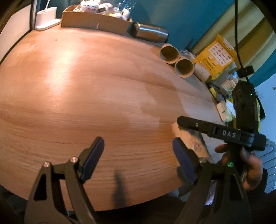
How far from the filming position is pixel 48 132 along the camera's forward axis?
0.369 feet

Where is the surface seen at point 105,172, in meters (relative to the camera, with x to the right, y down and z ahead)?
(-0.046, 0.086, 0.129)

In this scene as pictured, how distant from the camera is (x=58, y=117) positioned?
5.07 inches

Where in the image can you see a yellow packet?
(215, 55)

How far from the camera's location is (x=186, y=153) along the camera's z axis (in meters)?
0.083

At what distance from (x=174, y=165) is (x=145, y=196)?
3.39 inches

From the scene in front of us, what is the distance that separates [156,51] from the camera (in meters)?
0.372

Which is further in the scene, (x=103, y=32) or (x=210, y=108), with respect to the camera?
(x=210, y=108)

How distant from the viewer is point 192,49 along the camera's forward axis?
539 mm

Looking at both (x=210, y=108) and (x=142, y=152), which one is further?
(x=210, y=108)

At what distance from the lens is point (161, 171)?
16.9 cm

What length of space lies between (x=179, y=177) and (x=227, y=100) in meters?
0.419

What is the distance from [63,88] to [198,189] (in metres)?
0.216

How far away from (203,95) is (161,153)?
345mm

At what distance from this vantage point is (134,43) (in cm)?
32.5

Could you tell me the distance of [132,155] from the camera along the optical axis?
0.523ft

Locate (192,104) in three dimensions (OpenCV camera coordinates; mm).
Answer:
(178, -25, 310)

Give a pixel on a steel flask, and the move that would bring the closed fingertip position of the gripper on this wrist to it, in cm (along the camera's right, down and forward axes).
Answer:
(150, 32), offset (5.2, -35.6, 20.9)

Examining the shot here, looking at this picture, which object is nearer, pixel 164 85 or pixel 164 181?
pixel 164 181
